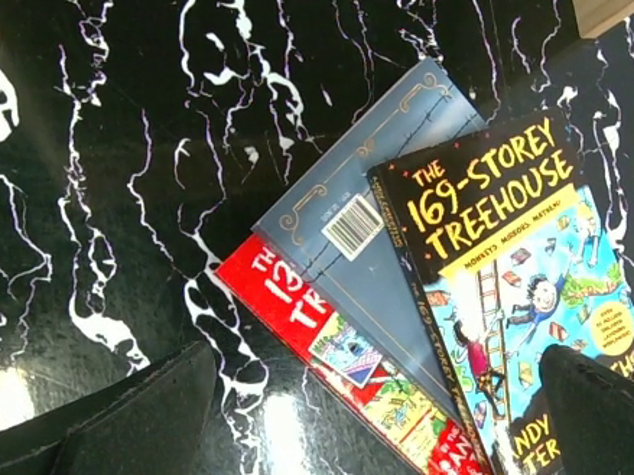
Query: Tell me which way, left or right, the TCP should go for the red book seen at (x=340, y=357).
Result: Left, judging by the image.
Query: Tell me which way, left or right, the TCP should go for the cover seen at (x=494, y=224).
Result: Right, judging by the image.
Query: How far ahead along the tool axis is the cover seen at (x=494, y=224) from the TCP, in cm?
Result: Estimated 14.9 centimeters.
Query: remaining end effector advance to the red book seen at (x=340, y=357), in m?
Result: Around 0.090 meters forward.
